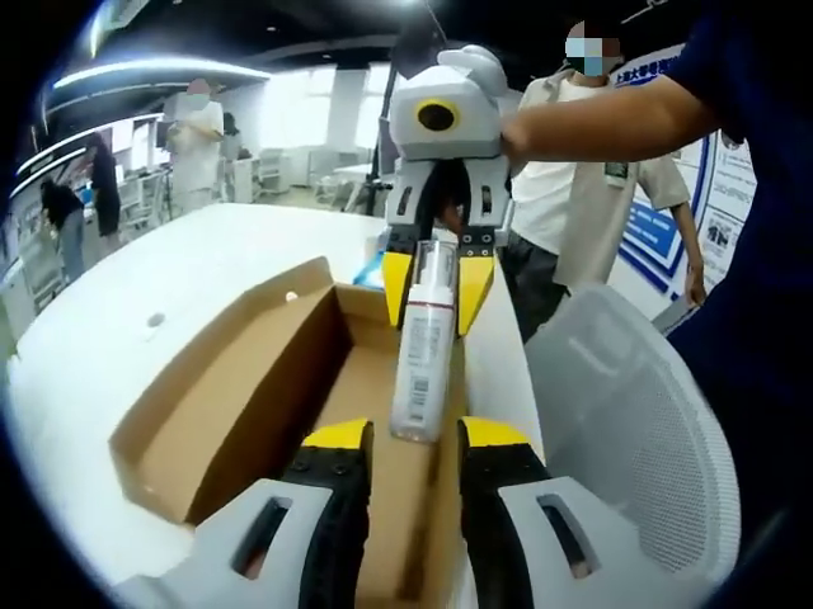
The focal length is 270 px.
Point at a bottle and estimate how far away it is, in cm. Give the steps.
Location: (427, 335)
Endpoints: (402, 337), (451, 344)
Size in pixels = √((451 − 402)² + (344 − 337)²) = 49 px
True size ≈ 2.8 cm
Distance from the camera = focal length × true size ÷ size in pixels = 270 × 2.8 ÷ 49 = 15.4 cm
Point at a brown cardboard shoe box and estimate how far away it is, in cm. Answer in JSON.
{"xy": [297, 358], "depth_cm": 23.2}
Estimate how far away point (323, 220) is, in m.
0.785
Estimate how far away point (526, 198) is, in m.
0.748
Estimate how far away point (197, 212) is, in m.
0.772
